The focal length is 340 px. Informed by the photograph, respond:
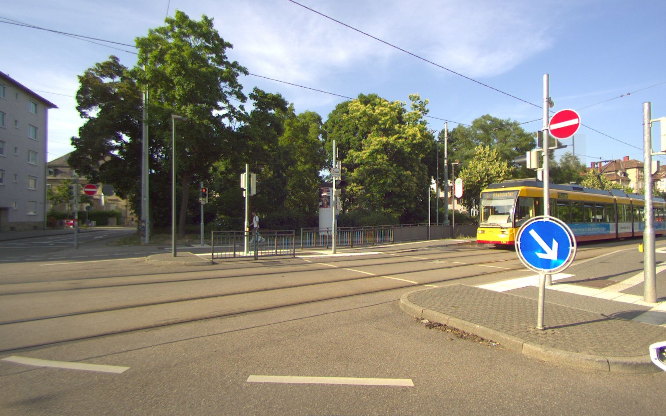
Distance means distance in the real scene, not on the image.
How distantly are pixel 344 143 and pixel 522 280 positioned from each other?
34824mm

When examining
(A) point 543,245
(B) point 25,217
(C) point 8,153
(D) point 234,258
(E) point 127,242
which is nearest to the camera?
(A) point 543,245

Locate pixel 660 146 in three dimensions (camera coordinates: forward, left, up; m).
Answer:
(5.99, -5.70, 1.07)

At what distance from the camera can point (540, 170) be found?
298 inches

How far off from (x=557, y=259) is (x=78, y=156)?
26.9 m

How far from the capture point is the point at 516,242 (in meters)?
4.41

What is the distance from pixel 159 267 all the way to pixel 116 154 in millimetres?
18460

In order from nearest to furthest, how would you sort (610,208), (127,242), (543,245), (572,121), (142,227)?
(543,245)
(572,121)
(127,242)
(142,227)
(610,208)

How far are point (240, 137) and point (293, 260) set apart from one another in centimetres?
1012

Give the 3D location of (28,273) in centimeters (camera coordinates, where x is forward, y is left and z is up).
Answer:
(824, 742, -146)

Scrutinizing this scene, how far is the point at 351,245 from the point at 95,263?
9677 millimetres

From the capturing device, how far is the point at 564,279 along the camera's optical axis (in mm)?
7602

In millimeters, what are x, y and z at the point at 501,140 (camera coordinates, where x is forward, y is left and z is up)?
(41874, -20383, 8196)

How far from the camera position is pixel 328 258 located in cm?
1151

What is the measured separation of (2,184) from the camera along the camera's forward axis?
35.5m

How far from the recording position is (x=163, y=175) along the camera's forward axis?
968 inches

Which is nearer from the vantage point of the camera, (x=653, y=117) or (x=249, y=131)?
(x=653, y=117)

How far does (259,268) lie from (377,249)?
641cm

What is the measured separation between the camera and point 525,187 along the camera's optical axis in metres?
16.3

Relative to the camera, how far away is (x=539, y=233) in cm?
419

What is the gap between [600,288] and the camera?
6795 millimetres

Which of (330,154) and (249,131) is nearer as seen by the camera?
(249,131)

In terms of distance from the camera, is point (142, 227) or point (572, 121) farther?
point (142, 227)
